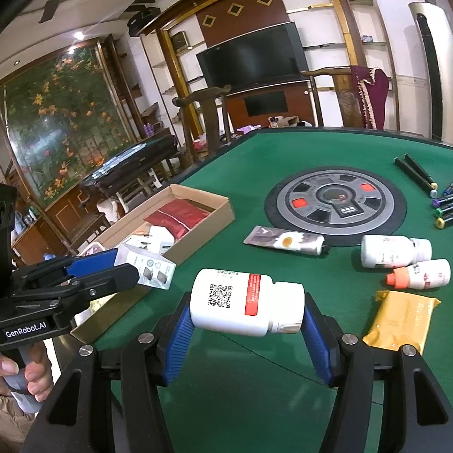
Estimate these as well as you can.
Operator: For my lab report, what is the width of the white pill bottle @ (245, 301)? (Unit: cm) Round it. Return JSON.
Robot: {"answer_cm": 3}
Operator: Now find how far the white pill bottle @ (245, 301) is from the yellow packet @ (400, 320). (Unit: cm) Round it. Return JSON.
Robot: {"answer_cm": 13}
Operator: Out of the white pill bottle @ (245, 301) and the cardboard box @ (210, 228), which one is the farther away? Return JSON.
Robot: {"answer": "cardboard box"}
